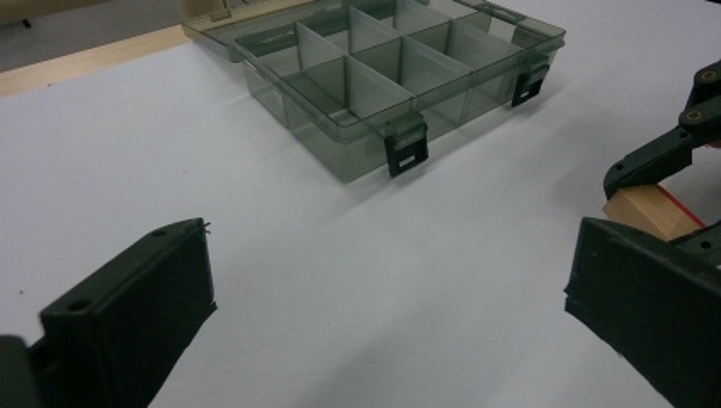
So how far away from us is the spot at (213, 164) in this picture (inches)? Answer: 9.0 inches.
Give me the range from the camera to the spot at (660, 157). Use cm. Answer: Maybe 16.7 centimetres.
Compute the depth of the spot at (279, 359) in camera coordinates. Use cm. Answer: Somewhere near 15.1 centimetres.
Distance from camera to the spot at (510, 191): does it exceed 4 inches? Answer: Yep
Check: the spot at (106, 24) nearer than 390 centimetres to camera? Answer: Yep
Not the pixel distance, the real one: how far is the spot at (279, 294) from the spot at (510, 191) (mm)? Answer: ~144 millimetres
